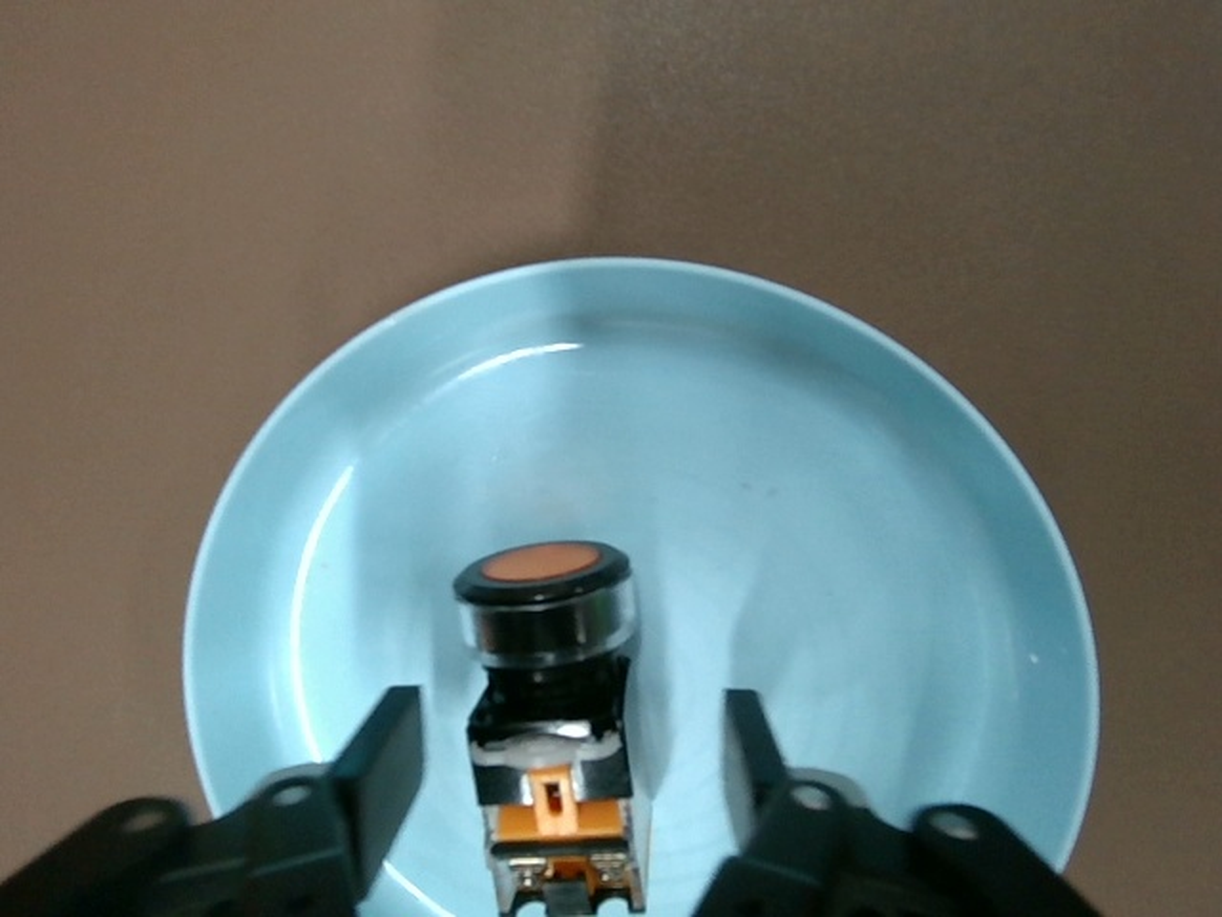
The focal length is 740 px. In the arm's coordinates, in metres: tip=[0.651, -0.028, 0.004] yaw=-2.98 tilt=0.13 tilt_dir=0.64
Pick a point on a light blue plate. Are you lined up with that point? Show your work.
Light blue plate: at (850, 554)
Spot straight below the gripper: (570, 746)
Gap right in the image: about 0.059 m
Gap up in the image: about 0.044 m
Image right, in the arm's axes = (cos(yaw), sin(yaw)) = (cos(-2.98), sin(-2.98)) = (-0.987, -0.161)
Image up, in the arm's axes = (-sin(yaw), cos(yaw)) = (0.161, -0.987)
Move = gap right * image right + gap up * image up = 0.059 * (-0.987, -0.161) + 0.044 * (0.161, -0.987) = (-0.051, -0.053) m
Goal = tip + move = (0.651, -0.028) + (-0.051, -0.053) = (0.600, -0.081) m
Distance to move = sqrt((-0.051)^2 + (-0.053)^2) = 0.074 m
Lined up (within 0.02 m)? 0.074 >= 0.02, so no
